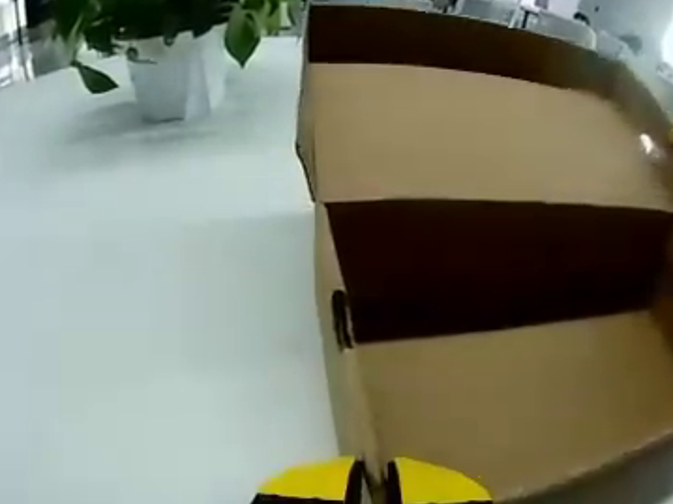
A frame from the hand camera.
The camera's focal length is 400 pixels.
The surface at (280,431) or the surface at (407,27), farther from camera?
The surface at (407,27)
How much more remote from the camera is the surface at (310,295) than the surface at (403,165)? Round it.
6 cm
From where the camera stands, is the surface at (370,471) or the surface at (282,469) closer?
The surface at (370,471)
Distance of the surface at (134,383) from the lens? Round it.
21 cm
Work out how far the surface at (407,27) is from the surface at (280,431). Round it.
28 cm
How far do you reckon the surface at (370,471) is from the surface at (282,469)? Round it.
10 cm
